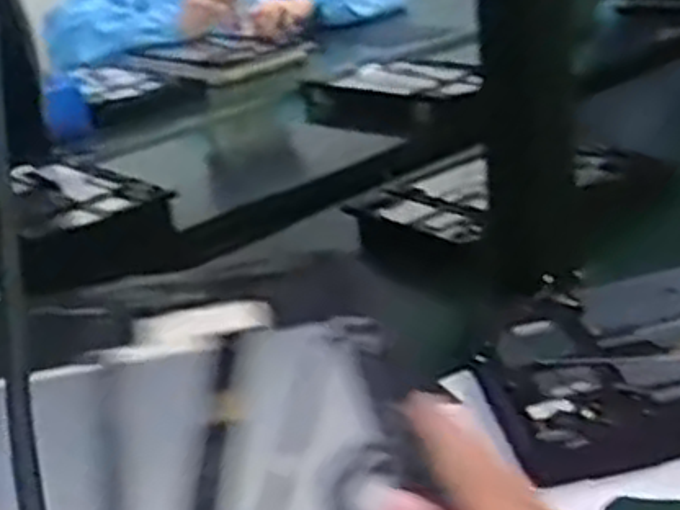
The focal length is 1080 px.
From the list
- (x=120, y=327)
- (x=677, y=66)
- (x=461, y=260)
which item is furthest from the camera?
(x=677, y=66)

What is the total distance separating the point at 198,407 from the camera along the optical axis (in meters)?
0.336

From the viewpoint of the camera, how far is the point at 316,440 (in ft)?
1.037

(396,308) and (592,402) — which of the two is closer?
(592,402)

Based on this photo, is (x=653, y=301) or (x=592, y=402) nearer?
(x=592, y=402)

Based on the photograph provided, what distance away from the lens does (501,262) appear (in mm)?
784

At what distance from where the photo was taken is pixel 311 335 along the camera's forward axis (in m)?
0.364

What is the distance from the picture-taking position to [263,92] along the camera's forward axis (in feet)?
4.768

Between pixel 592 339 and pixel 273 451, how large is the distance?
334 mm

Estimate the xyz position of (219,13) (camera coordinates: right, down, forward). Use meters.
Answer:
(-0.177, -0.357, 1.624)

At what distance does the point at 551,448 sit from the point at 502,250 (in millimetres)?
279

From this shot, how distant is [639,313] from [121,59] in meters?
1.075

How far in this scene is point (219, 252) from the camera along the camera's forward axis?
97.1 centimetres

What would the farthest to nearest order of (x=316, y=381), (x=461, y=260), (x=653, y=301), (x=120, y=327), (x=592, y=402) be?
(x=461, y=260)
(x=653, y=301)
(x=592, y=402)
(x=120, y=327)
(x=316, y=381)

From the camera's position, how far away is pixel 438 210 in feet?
2.898

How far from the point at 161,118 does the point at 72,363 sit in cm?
113.3

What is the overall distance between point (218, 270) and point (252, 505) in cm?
67.3

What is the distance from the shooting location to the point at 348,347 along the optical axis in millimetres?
354

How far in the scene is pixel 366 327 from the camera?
362mm

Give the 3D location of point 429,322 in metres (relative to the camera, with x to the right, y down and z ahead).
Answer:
(0.070, 0.054, 0.853)

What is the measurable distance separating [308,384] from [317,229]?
1.902ft

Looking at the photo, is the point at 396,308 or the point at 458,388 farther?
the point at 396,308

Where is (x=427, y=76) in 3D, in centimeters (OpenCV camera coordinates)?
(10.7, -21.8, 132.4)
